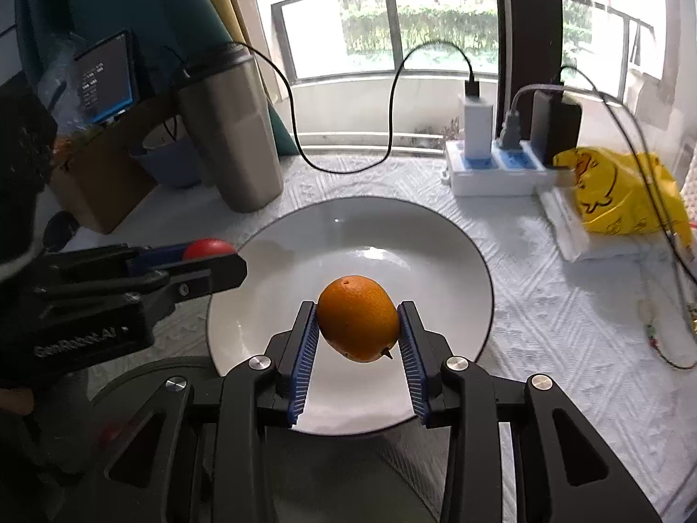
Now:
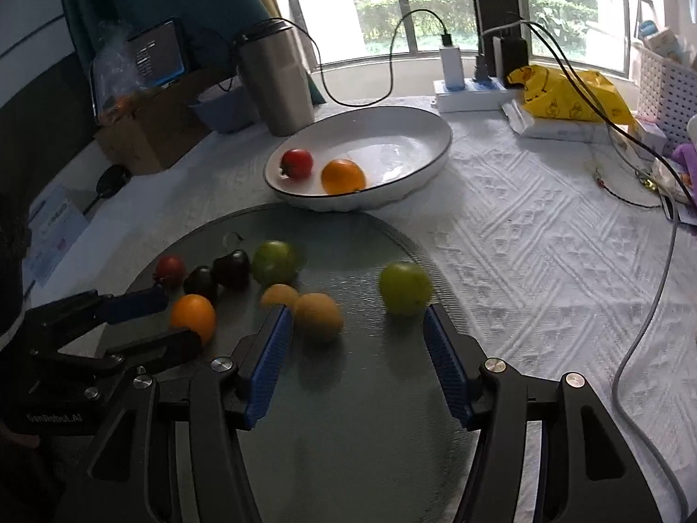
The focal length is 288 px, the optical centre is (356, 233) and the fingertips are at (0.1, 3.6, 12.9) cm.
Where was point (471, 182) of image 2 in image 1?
[507, 360]
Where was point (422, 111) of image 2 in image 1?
[441, 216]
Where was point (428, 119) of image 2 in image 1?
[451, 237]
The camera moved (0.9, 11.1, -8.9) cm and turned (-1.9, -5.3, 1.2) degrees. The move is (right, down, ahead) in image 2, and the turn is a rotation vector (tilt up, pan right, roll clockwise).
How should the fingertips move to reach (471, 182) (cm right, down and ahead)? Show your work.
In image 1: (507, 360)
Lens distortion: too large to triangulate
Estimated depth ≈ 22.2 cm
Right of the camera ≈ 9.5 cm
Down from the camera ≈ -4.2 cm
From the fingertips = (right, down, depth) - fingertips = (9.5, -4.2, 22.2) - (0.1, 3.6, 12.9) = (9.4, -7.8, 9.3) cm
Between the fingers? no
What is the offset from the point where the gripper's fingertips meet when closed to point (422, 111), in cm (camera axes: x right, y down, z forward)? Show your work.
In image 1: (441, 216)
Lens distortion: too large to triangulate
Estimated depth ≈ 27.9 cm
Right of the camera ≈ 7.0 cm
Down from the camera ≈ -13.0 cm
From the fingertips = (right, down, depth) - fingertips = (7.0, -13.0, 27.9) - (0.1, 3.6, 12.9) = (6.9, -16.6, 15.0) cm
Between the fingers? no
